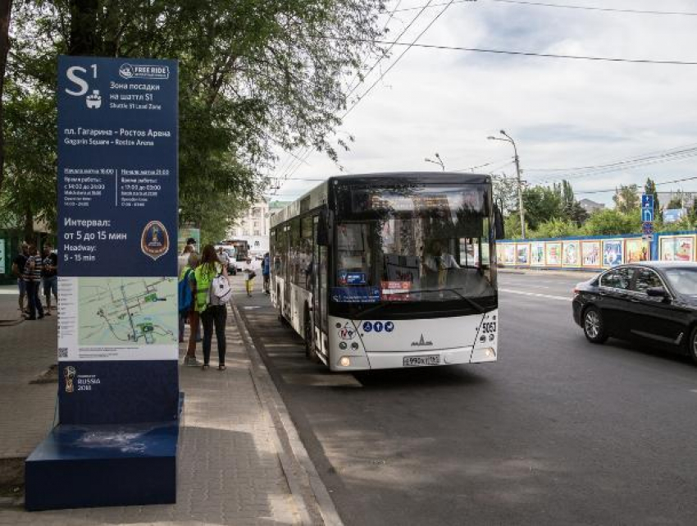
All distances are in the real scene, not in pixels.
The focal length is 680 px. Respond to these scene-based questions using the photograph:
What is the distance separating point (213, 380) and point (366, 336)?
7.39ft

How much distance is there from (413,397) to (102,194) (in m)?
4.86

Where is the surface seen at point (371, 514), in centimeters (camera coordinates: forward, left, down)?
(480, -16, 177)

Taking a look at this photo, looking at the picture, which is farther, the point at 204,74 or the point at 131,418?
the point at 204,74

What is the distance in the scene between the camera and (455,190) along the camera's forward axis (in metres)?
9.36

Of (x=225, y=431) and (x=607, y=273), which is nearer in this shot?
(x=225, y=431)

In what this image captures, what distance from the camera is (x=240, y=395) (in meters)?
8.41

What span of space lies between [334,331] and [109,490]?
187 inches

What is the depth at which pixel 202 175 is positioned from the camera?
12148mm

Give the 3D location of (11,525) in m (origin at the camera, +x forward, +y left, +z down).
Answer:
(4.22, 2.09, 1.63)

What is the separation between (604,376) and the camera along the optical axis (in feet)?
31.4

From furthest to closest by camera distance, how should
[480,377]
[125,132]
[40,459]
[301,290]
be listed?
[301,290], [480,377], [125,132], [40,459]

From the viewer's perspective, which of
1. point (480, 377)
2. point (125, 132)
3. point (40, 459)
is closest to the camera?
point (40, 459)

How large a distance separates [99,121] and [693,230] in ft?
122

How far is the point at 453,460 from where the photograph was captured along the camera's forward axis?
19.5 ft

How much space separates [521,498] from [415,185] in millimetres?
5089

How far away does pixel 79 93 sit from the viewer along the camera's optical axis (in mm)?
5254

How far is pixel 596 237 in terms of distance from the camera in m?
44.9

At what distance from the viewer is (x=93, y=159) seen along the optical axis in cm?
525

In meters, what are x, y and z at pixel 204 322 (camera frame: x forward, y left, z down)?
(10.39, 2.20, 0.90)

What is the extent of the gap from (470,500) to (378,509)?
0.69m

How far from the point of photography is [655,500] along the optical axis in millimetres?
4875

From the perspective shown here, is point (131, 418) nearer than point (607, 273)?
Yes
